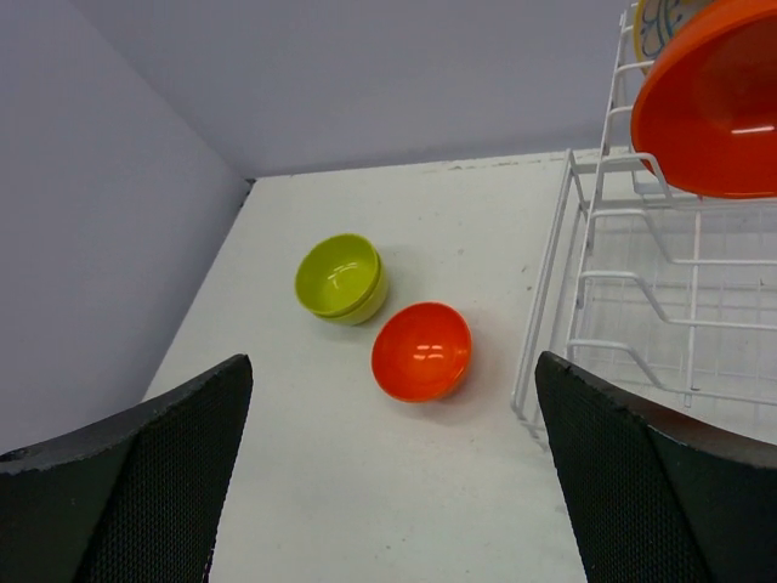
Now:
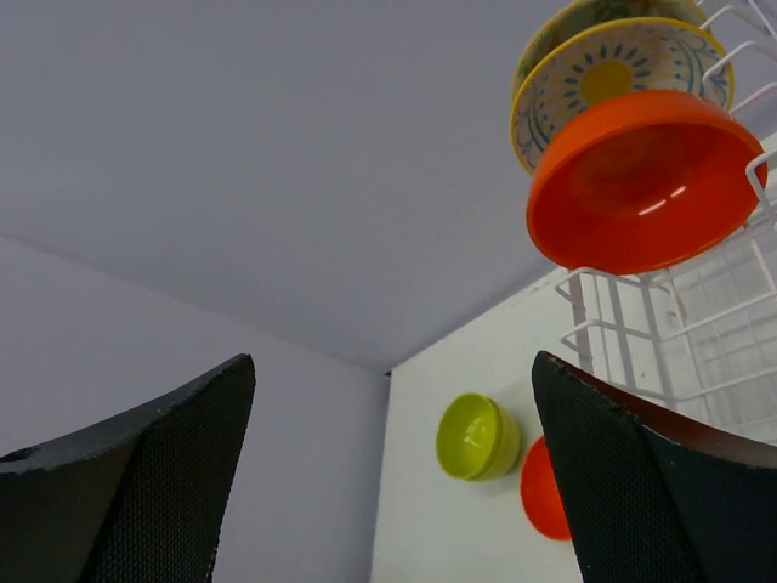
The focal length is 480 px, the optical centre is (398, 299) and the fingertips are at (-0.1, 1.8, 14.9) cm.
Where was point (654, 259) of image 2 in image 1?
[724, 186]
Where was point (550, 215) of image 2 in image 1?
[666, 93]
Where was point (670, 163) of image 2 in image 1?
out of view
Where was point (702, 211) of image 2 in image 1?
out of view
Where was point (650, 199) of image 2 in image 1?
[754, 120]
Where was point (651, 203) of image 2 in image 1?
[753, 125]
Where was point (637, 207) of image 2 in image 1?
[736, 123]
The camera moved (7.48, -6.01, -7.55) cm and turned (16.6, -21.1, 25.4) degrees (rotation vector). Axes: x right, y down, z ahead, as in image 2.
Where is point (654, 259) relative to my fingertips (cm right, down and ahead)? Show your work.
Same point in image 1: (724, 186)
Lens distortion: small
With the camera's turn undone = (724, 186) rotated by (-16.6, 21.1, -25.4) degrees = (942, 98)
Parallax in x = 942 − 654 = 288 px
Pixels from centre = 942 − 398 = 544 px
Depth = (focal length × move right − pixels from centre × move ahead) / parallax = (480 × 7.48 − 544 × (-7.55)) / 288 = (3590.4 − (-4107.2)) / 288 = 7697.6 / 288 = 26.7 cm
Right of the camera ≈ 14.5 cm
Down from the camera ≈ -2.2 cm
Offset = (right, down, depth) − fingertips = (14.5, -2.2, 26.7) − (-0.1, 1.8, 14.9) = (14.6, -4.0, 11.8) cm
Between the fingers? no
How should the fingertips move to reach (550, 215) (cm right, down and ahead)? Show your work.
Same point in image 1: (666, 93)
Lens distortion: small
With the camera's turn undone = (666, 93) rotated by (-16.6, 21.1, -25.4) degrees = (787, 61)
Parallax in x = 787 − 550 = 237 px
Pixels from centre = 787 − 398 = 389 px
Depth = (focal length × move right − pixels from centre × move ahead) / parallax = (480 × 7.48 − 389 × (-7.55)) / 237 = (3590.4 − (-2936.95)) / 237 = 6527.35 / 237 = 27.5 cm
Right of the camera = (x − centre x) × depth / focal length = (550 − 398) × 27.5 / 480 = 8.7 cm
Down from the camera = (y − centre y) × depth / focal length = (215 − 299) × 27.5 / 480 = -4.8 cm
Offset = (right, down, depth) − fingertips = (8.7, -4.8, 27.5) − (-0.1, 1.8, 14.9) = (8.8, -6.6, 12.6) cm
Between the fingers? no
